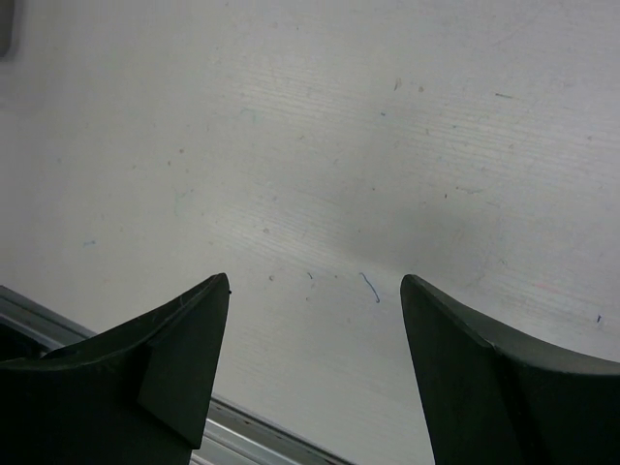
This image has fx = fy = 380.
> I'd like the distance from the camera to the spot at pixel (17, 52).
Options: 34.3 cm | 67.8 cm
34.3 cm
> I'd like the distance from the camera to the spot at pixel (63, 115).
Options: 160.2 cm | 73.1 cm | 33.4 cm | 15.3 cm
33.4 cm
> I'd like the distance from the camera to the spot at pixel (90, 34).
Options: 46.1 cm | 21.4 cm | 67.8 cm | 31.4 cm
31.4 cm
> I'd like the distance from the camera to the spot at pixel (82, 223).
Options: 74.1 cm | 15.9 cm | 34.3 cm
34.3 cm
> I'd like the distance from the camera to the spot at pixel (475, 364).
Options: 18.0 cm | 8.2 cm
8.2 cm
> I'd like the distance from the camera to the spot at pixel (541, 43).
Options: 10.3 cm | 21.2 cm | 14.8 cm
21.2 cm
